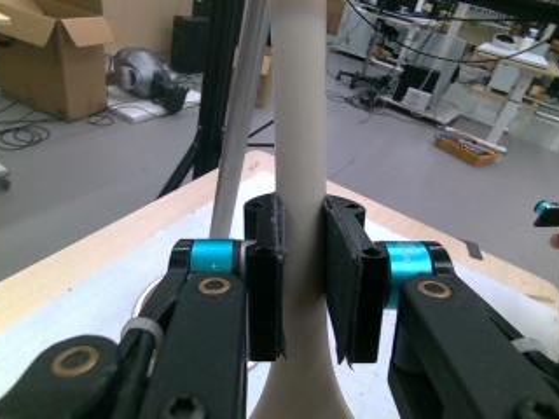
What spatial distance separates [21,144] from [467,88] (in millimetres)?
4023

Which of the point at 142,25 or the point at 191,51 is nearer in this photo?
the point at 142,25

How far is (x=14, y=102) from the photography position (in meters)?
2.055

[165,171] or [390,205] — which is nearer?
[165,171]

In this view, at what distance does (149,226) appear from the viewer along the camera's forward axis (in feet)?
1.681

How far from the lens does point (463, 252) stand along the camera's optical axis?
0.648 meters

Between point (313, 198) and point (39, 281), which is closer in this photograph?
point (313, 198)

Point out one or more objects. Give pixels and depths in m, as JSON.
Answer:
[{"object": "spoon handle", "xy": [299, 142], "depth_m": 0.088}]

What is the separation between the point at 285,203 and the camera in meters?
0.089

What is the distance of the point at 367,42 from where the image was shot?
4.651 meters

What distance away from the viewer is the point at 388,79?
365.7 cm

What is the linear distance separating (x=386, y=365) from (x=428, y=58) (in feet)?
11.886

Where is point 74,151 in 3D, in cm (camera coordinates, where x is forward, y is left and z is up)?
(178.1, 99.0, 28.2)

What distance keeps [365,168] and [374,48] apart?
3.026 meters

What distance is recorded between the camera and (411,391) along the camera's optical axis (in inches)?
2.75

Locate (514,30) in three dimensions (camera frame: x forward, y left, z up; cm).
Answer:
(343.1, -208.4, 159.3)

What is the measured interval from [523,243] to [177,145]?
1890mm

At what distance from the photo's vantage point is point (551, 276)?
180.8cm
